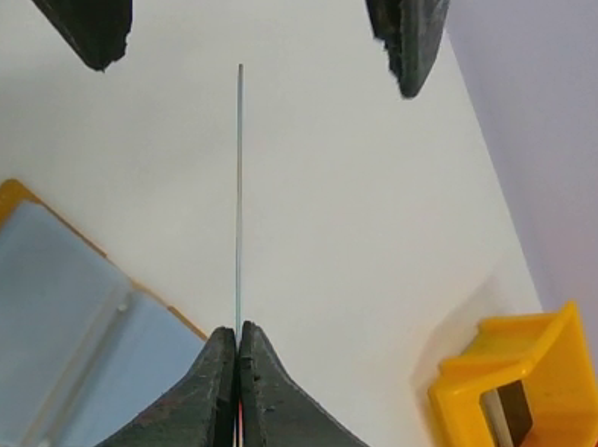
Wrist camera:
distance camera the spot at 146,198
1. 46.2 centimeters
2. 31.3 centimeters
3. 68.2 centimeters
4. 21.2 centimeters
2. 31.3 centimeters
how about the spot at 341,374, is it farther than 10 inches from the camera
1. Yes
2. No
1. Yes
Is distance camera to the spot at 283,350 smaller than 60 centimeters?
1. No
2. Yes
2. Yes
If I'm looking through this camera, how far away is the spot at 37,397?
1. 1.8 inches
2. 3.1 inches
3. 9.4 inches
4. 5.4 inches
3. 9.4 inches
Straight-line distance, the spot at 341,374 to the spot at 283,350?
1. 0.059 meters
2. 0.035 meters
1. 0.059 meters
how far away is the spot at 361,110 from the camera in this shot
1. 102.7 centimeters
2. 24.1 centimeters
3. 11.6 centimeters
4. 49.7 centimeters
4. 49.7 centimeters
